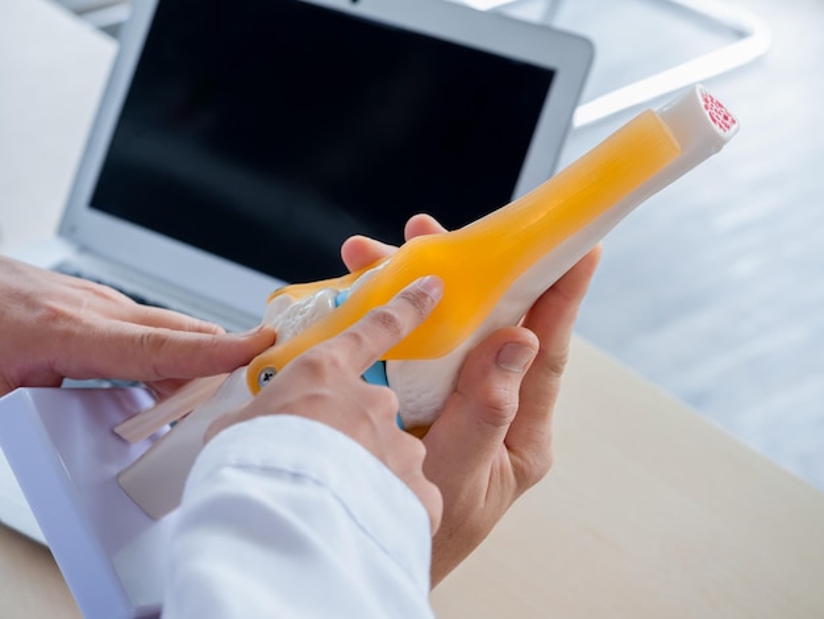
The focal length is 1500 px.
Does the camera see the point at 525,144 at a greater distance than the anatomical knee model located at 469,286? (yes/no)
Yes.
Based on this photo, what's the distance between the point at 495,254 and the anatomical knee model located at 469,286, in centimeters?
About 1.6cm, straight-line.
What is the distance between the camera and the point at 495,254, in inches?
Close to 22.3in.
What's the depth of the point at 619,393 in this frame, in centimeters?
Around 84.6cm.
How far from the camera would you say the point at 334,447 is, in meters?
0.503m from the camera.
